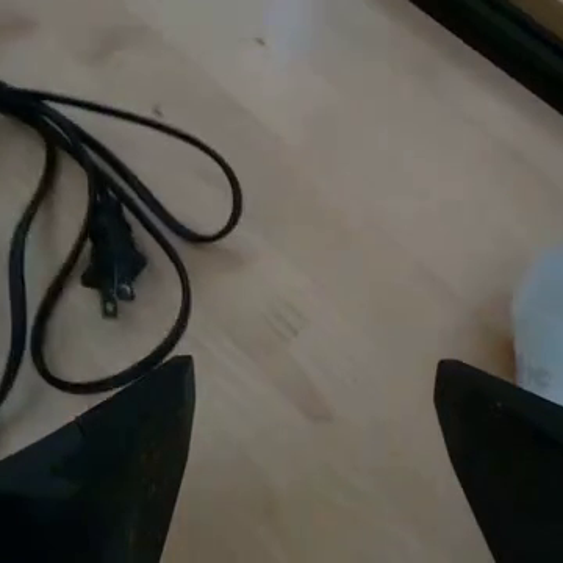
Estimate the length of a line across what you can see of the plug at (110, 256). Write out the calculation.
True size ≈ 2.2 cm
Edges: (91, 254), (145, 262)
Size in pixels = √((145 − 91)² + (262 − 254)²) = 55 px
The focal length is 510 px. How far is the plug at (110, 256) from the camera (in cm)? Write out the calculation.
Distance from the camera = focal length × true size ÷ size in pixels = 510 × 2.2 ÷ 55 = 20.4 cm
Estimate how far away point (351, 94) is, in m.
0.25
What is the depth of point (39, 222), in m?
0.21
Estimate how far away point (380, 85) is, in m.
0.26
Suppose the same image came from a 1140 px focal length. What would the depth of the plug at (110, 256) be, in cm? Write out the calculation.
Distance from the camera = focal length × true size ÷ size in pixels = 1140 × 2.2 ÷ 55 = 45.6 cm
